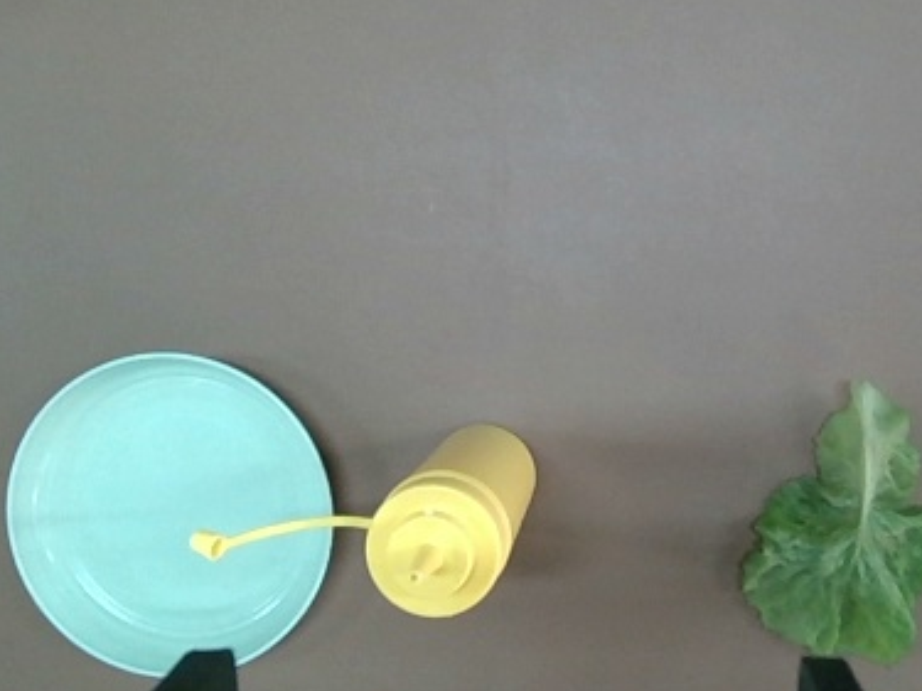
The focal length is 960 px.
Would the gripper be moving toward the yellow squeeze bottle if it shifted to the right? -> No
If the gripper's fingertips can go 97 cm, is the green lettuce leaf close enough to reach in a straight line? -> Yes
